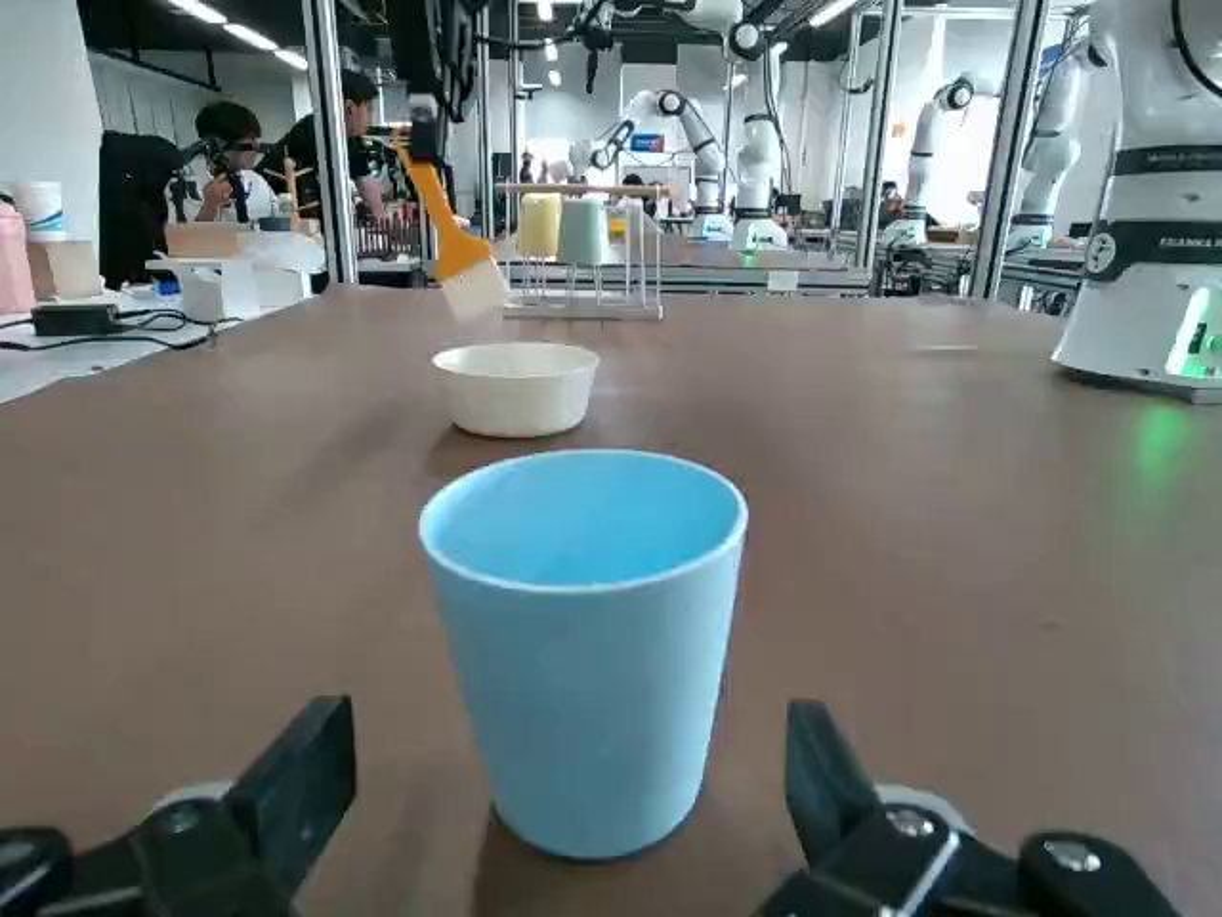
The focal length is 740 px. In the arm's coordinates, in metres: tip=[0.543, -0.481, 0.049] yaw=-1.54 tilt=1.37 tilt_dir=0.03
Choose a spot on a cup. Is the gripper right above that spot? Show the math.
Cup: at (583, 640)
Where the gripper would land: (575, 709)
Error right in the image: about 0.002 m
Error up in the image: about 0.004 m
Image right, in the arm's axes = (cos(yaw), sin(yaw)) = (cos(-1.54), sin(-1.54)) = (0.031, -1.000)
Image up, in the arm's axes = (-sin(yaw), cos(yaw)) = (1.000, 0.031)
Move = error right * image right + error up * image up = 0.002 * (0.031, -1.000) + 0.004 * (1.000, 0.031) = (0.004, -0.002) m
Goal = tip + move = (0.543, -0.481) + (0.004, -0.002) = (0.547, -0.483) m
Length of the move = sqrt(0.004^2 + (-0.002)^2) = 0.004 m
Lined up (within 0.02 m)? 0.004 < 0.02, so yes
